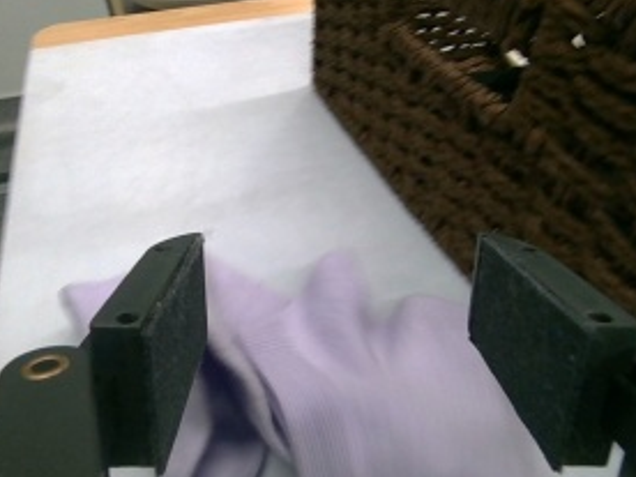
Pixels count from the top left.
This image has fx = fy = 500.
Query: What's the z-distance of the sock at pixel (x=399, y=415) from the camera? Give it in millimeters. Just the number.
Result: 172
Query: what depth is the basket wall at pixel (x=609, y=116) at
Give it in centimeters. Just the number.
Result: 13.7
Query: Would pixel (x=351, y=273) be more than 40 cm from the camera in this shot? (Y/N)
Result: N
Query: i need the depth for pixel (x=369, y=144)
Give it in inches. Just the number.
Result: 10.5
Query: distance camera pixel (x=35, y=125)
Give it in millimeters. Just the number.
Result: 292
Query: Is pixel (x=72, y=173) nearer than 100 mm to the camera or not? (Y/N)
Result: N
